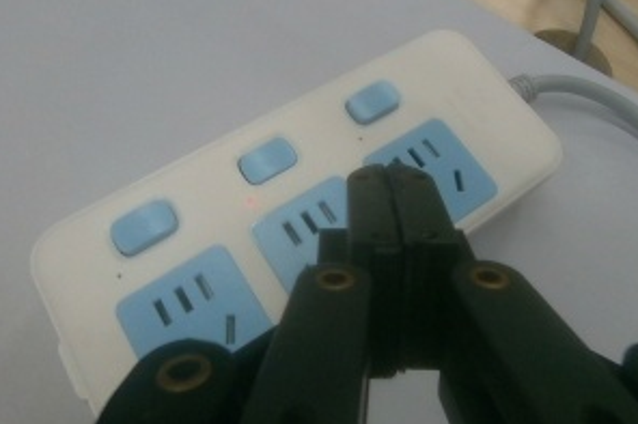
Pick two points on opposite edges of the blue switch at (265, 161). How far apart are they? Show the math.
Actual span ≈ 1.7 cm
Opposite edges: (244, 174), (291, 147)
Span in the image = √((291 - 244)² + (174 - 147)²) = 54 px
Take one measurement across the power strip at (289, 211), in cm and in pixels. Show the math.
Actual span ≈ 16.5 cm
Opposite edges: (57, 329), (517, 97)
Span in the image = √((517 - 57)² + (329 - 97)²) = 515 px
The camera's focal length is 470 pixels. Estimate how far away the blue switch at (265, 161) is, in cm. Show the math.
Distance from the camera = focal length × actual span / span in the image = 470 × 1.7 / 54 = 14.8 cm
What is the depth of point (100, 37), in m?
0.200
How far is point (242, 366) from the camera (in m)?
0.061
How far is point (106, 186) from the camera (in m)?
0.174
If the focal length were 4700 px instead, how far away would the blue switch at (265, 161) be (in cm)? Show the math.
Distance from the camera = focal length × actual span / span in the image = 4700 × 1.7 / 54 = 148.0 cm
